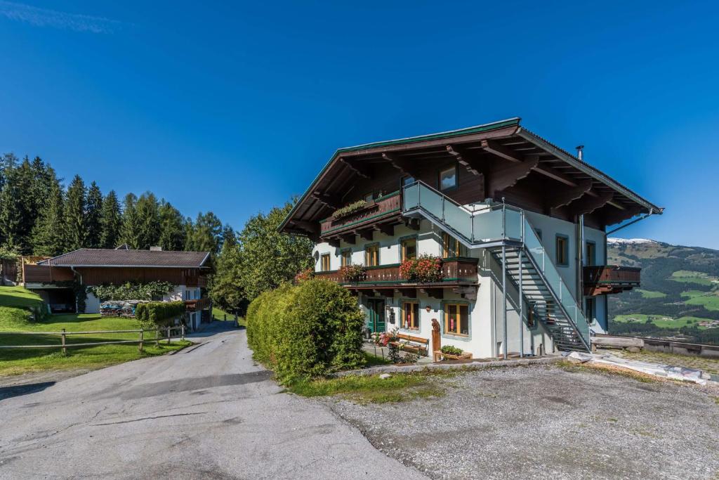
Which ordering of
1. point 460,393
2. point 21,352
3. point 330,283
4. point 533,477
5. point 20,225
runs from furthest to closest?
point 20,225
point 21,352
point 330,283
point 460,393
point 533,477

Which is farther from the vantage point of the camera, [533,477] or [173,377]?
[173,377]

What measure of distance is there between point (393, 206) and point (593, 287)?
11.4 metres

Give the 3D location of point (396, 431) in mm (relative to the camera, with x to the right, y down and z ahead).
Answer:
(720, 3741, 7016)

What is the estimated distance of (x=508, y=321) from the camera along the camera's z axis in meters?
15.8

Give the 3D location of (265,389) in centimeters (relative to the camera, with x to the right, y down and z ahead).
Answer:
(-282, 446, 1072)

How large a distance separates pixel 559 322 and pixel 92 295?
41.6 meters

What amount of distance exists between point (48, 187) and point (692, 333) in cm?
10304

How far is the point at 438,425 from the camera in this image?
24.0 ft

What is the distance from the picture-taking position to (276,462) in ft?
19.3

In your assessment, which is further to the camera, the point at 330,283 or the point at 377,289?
the point at 377,289

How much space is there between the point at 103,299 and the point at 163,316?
454 inches

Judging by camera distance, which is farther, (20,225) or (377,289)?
(20,225)

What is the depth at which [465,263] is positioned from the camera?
15344 millimetres

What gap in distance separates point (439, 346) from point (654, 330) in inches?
1025

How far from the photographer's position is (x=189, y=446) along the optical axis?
260 inches

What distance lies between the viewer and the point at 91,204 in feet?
243

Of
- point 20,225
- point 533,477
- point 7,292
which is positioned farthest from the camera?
point 20,225

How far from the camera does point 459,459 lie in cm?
587

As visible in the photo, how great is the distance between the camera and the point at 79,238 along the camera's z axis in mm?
62438

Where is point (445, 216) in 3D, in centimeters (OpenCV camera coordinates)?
(368, -102, 1536)

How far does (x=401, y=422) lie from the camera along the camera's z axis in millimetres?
7520

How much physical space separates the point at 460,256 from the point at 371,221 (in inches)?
233
